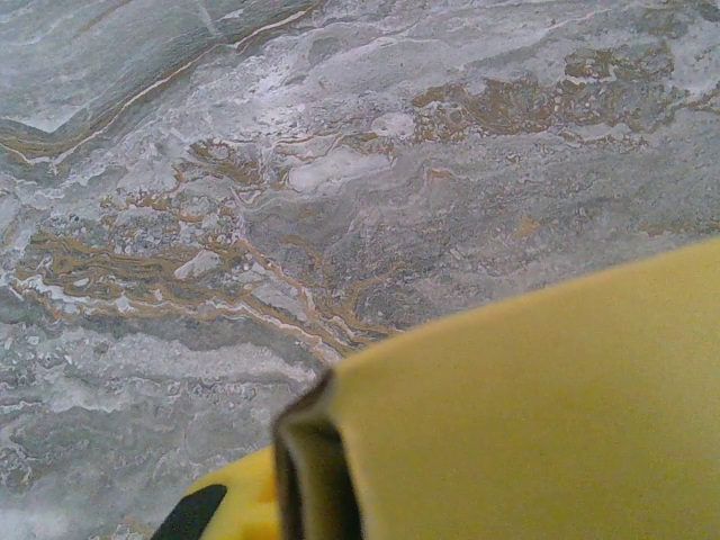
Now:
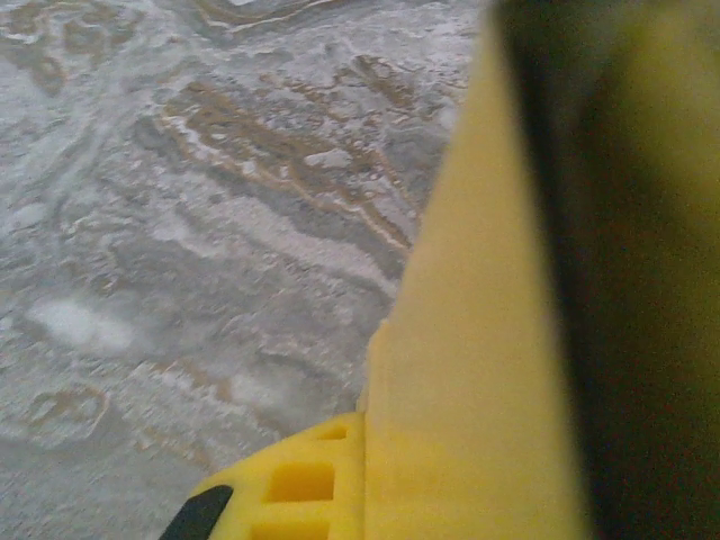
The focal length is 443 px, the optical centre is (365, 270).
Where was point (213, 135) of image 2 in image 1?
[75, 283]
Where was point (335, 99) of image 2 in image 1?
[184, 199]
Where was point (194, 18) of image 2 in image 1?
[10, 163]
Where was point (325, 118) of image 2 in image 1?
[180, 224]
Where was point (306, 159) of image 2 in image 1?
[176, 273]
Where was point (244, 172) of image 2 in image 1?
[120, 310]
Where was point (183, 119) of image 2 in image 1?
[40, 277]
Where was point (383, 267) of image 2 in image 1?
[283, 355]
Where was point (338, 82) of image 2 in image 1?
[180, 180]
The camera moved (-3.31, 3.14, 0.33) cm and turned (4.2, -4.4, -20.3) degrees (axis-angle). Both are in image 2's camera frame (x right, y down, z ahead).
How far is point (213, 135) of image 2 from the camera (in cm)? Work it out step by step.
Same point in image 1: (75, 283)
Lens distortion: small
Corrected for the turn = (75, 283) rotated by (-4.2, 4.4, 20.3) degrees = (129, 223)
Disparity in y = 223 - 135 = 88 px
Pixels from centre = 223 - 270 = -47 px
Depth = (focal length * move down - pixels from centre * move ahead) / disparity = (443 * 3.14 - (-47) * 0.33) / 88 = (1391.02 - (-15.51)) / 88 = 1406.53 / 88 = 16.0 cm
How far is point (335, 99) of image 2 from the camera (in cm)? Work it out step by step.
Same point in image 1: (184, 199)
Lens distortion: small
Corrected for the turn = (184, 199) rotated by (-4.2, 4.4, 20.3) degrees = (253, 183)
Disparity in y = 183 - 99 = 84 px
Pixels from centre = 183 - 270 = -87 px
Depth = (focal length * move down - pixels from centre * move ahead) / disparity = (443 * 3.14 - (-87) * 0.33) / 84 = (1391.02 - (-28.71)) / 84 = 1419.73 / 84 = 16.9 cm
